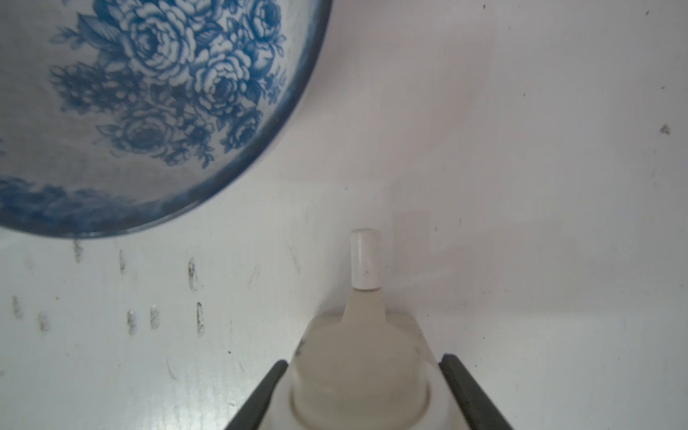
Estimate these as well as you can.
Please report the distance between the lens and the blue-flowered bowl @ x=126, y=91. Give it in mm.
96 mm
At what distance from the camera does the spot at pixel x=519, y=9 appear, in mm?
119 mm
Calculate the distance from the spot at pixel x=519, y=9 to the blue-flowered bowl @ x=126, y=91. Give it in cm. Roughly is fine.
16 cm
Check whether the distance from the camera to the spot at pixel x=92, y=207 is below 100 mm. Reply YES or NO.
YES
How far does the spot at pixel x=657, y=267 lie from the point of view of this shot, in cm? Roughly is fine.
12 cm
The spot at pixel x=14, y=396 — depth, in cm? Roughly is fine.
12 cm
